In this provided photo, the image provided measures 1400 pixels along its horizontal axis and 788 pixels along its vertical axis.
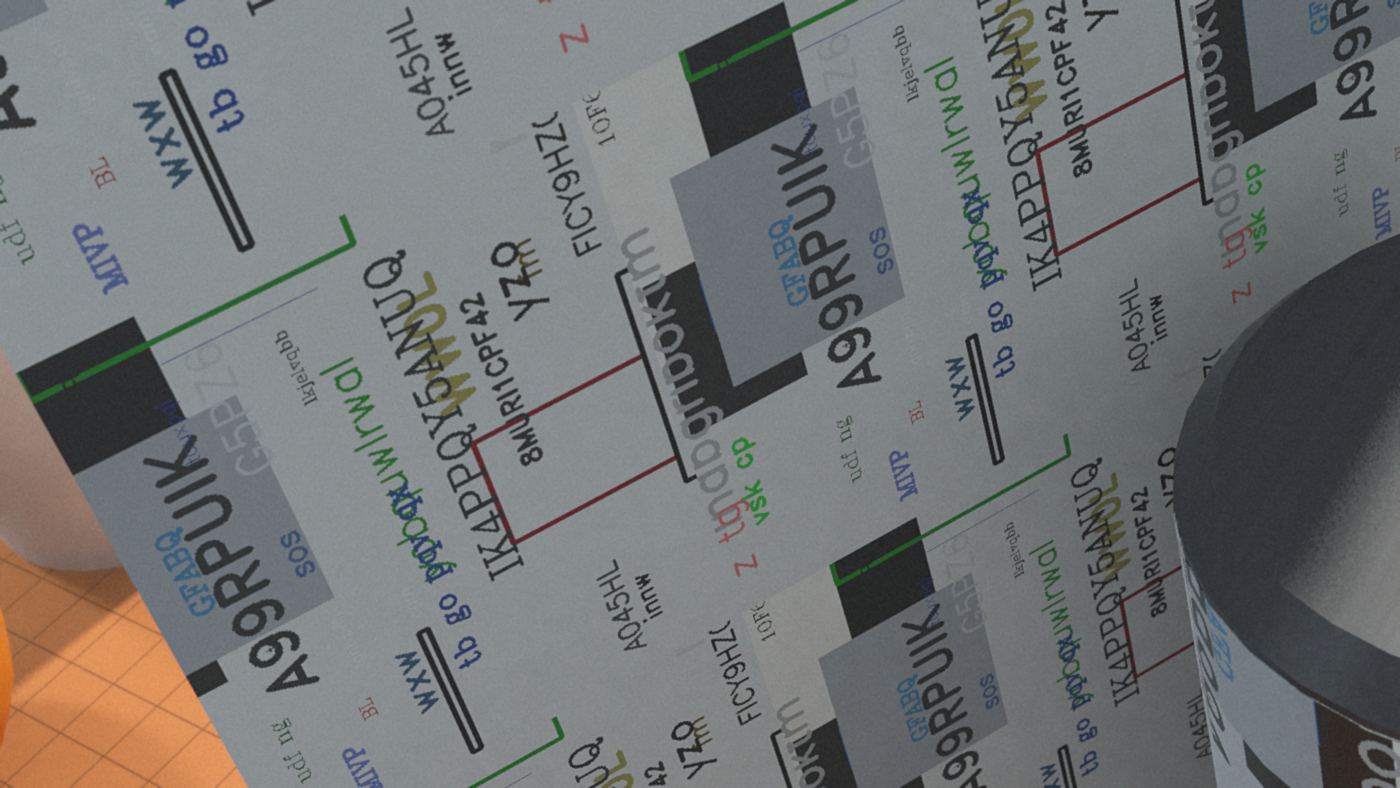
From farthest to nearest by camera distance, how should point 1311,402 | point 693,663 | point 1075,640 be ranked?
point 1075,640 > point 693,663 > point 1311,402

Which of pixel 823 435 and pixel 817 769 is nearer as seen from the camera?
pixel 823 435

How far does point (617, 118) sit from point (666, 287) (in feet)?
0.06

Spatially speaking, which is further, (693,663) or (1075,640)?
(1075,640)

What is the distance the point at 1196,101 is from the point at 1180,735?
3.35 inches

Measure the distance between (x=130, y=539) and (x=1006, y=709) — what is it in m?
0.11

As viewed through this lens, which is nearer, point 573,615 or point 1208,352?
point 573,615

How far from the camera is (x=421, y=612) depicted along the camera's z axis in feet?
0.68

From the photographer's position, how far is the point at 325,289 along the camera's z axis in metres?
0.19

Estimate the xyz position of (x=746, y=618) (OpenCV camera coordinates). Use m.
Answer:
(0.005, 0.023, 0.226)

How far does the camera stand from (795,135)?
0.656 ft

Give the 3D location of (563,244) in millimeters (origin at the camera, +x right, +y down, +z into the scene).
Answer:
(-12, -13, 194)

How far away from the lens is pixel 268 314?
184mm

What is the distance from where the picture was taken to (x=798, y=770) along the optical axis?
0.24 metres

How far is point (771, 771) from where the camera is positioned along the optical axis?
0.780ft

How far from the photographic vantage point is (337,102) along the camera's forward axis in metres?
0.18

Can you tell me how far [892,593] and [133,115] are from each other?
0.10m

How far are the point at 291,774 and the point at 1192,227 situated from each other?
0.11m

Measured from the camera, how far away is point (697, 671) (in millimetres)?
226

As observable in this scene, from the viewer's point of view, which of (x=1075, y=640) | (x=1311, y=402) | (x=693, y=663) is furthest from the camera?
(x=1075, y=640)

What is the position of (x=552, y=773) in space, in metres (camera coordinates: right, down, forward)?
(-0.015, 0.038, 0.224)

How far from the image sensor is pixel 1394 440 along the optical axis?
19.4cm

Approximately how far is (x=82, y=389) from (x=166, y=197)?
0.058 feet
